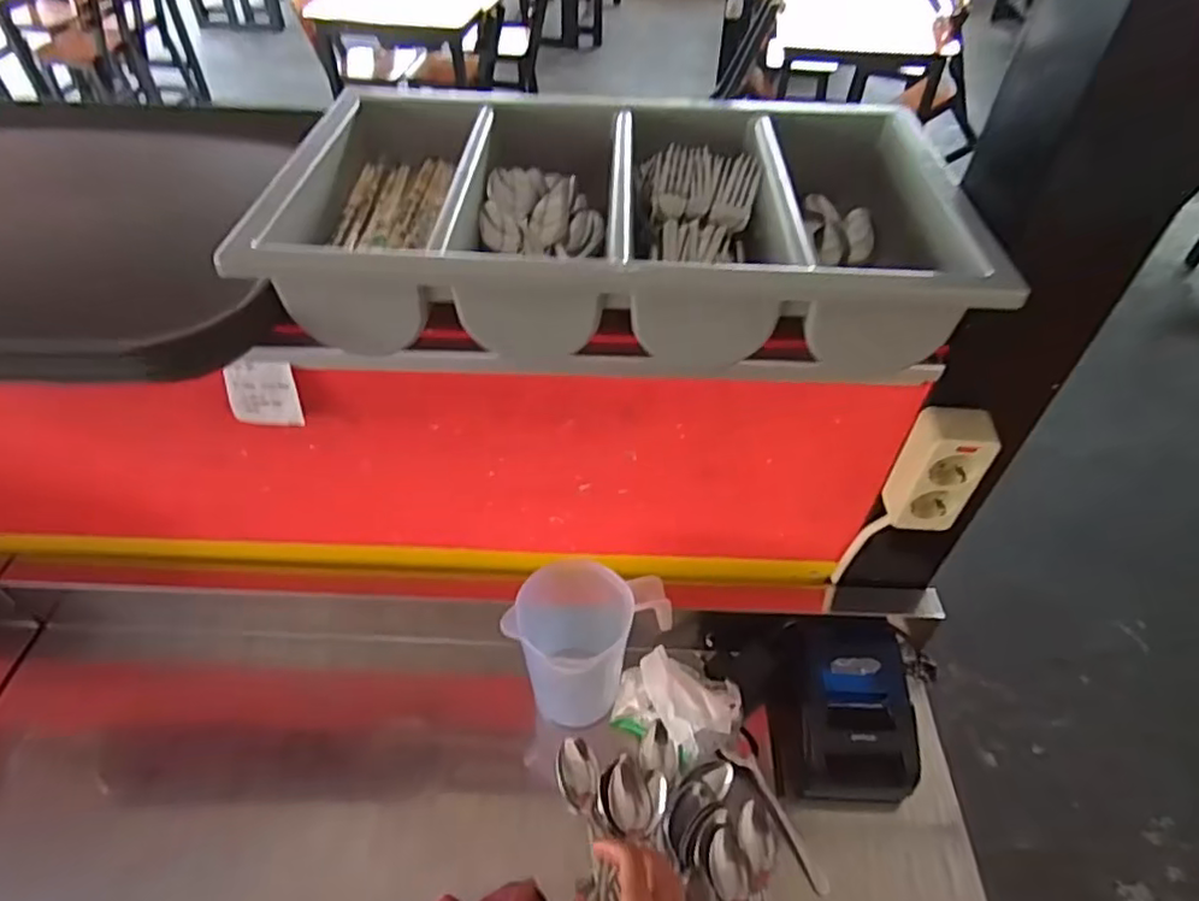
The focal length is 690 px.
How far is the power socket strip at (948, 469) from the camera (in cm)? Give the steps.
Edge pixels: (970, 409), (910, 530)
True size ≈ 11.5 cm
Size in pixels = sqrt((970 - 910)^2 + (530 - 409)^2) = 135 px
Distance from the camera = focal length * true size / size in pixels = 690 * 11.5 / 135 = 58.8 cm
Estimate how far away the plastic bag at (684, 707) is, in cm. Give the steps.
Edge pixels: (622, 675), (737, 735)
True size ≈ 13.6 cm
Size in pixels = sqrt((737 - 622)^2 + (735 - 675)^2) = 130 px
Distance from the camera = focal length * true size / size in pixels = 690 * 13.6 / 130 = 72.2 cm
